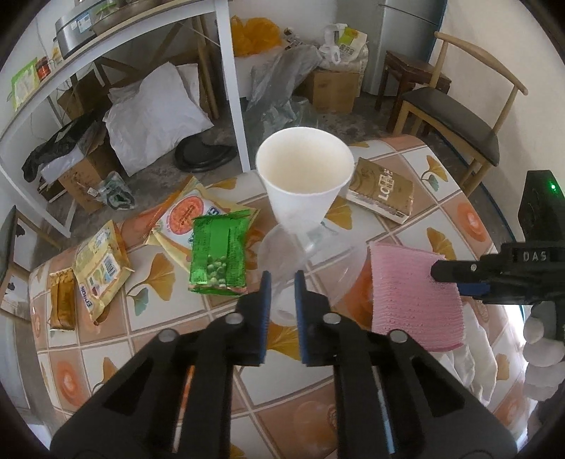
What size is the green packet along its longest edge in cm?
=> 6.7 centimetres
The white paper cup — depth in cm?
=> 16.9 centimetres
